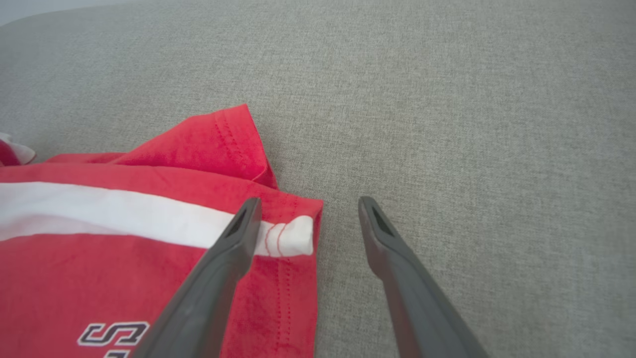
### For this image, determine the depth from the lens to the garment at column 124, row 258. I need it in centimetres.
In this image, the depth of the garment at column 124, row 258 is roughly 10.4 centimetres.

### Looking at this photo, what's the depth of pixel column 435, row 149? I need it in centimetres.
Looking through the camera, pixel column 435, row 149 is about 13.4 centimetres away.

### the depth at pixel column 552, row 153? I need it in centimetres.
The distance from the camera to pixel column 552, row 153 is 12.4 centimetres.

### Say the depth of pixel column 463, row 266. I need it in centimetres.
The depth at pixel column 463, row 266 is 11.2 centimetres.

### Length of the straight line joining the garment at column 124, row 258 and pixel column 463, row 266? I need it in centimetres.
The distance of the garment at column 124, row 258 from pixel column 463, row 266 is about 15.4 centimetres.

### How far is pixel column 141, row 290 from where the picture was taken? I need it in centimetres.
From the look of it, pixel column 141, row 290 is 10.1 centimetres from the camera.

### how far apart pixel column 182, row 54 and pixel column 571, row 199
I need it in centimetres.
The straight-line distance between pixel column 182, row 54 and pixel column 571, row 199 is 27.7 centimetres.

